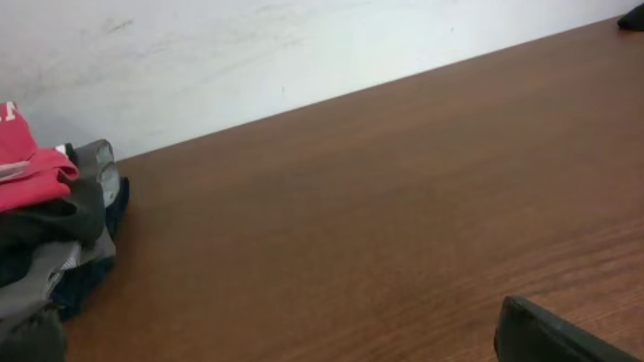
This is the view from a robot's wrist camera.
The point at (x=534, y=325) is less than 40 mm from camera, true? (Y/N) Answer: N
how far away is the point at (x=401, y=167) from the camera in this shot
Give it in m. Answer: 0.462 m
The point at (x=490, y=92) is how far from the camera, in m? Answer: 0.570 m
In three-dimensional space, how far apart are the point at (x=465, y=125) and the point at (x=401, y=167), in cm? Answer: 10.6 cm
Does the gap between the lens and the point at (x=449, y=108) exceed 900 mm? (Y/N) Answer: N
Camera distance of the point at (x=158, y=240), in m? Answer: 0.418 m
